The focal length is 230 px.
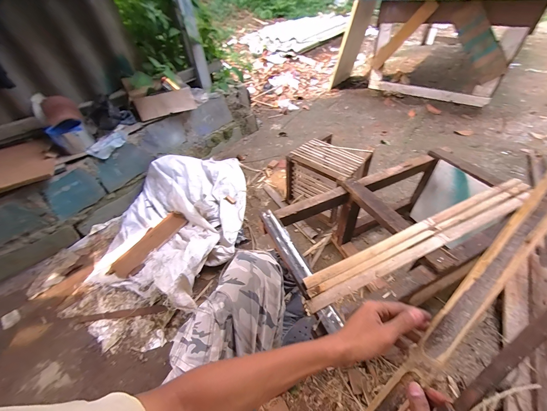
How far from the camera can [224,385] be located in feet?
1.054

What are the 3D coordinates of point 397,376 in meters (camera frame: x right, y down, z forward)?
(0.191, 0.264, 0.358)

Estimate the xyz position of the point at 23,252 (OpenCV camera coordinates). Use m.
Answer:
(-1.171, 0.222, 1.090)

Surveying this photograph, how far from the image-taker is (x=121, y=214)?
1.336 m

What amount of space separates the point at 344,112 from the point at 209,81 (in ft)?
3.799

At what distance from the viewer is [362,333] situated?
0.335m

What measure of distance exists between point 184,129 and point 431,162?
1364mm

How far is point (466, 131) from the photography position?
5.515ft

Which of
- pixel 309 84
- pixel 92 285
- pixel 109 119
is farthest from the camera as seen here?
pixel 309 84

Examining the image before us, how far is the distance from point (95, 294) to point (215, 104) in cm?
131.3

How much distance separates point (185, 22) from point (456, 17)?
1.876 meters

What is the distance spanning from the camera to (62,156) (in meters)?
1.129

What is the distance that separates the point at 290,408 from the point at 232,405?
1.779ft

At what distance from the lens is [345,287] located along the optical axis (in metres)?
0.572

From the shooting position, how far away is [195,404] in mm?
310

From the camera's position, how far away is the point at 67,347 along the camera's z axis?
0.878 m

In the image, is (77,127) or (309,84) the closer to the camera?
(77,127)

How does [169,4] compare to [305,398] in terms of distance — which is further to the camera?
[169,4]

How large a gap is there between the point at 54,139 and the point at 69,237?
498mm

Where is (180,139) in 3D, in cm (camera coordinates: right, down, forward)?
(-59.2, -42.3, 148.3)

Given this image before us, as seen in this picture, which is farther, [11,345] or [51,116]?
[51,116]

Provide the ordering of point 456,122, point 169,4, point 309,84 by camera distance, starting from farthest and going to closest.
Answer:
point 309,84, point 456,122, point 169,4

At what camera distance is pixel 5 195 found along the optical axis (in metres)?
0.952
